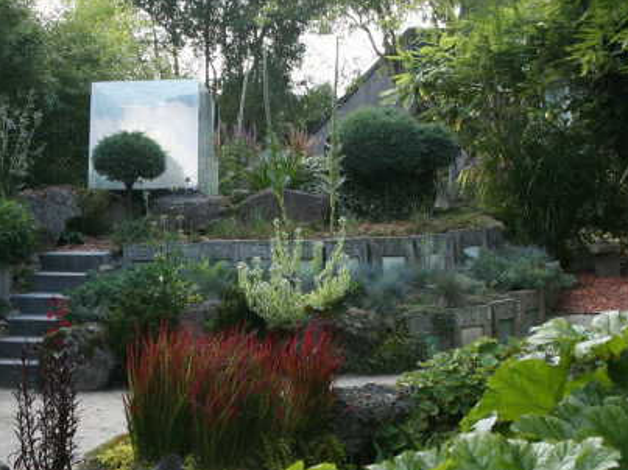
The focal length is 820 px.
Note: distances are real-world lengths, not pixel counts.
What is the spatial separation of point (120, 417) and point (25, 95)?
621 centimetres

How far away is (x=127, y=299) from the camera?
6.36 metres

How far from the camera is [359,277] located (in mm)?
7003

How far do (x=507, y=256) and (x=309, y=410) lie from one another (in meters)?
4.79

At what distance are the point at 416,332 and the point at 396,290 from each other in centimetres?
55

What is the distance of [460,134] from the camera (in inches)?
389

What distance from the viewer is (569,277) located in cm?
778

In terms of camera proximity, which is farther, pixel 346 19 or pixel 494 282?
pixel 346 19

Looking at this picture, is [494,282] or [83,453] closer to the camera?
[83,453]

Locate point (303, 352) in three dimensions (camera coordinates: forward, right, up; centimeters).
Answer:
(366, -5, -52)

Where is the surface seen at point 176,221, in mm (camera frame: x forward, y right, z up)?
(9036, -1507, 146)

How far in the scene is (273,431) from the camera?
3.43 m

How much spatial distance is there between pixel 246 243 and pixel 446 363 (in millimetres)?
4548

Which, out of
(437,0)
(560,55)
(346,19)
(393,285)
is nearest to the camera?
(437,0)

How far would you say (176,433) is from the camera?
3.46 meters

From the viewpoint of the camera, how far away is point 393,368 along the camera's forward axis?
19.3ft

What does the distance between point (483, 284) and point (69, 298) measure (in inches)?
140

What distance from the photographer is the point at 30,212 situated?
332 inches

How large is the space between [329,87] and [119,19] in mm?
9578

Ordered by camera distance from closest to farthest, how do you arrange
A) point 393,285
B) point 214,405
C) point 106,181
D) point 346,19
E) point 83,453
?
point 214,405
point 83,453
point 393,285
point 106,181
point 346,19

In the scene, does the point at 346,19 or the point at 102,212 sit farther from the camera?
the point at 346,19

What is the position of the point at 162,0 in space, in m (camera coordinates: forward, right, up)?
(23.54, -4.33, 6.73)

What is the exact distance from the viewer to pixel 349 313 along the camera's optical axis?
620cm
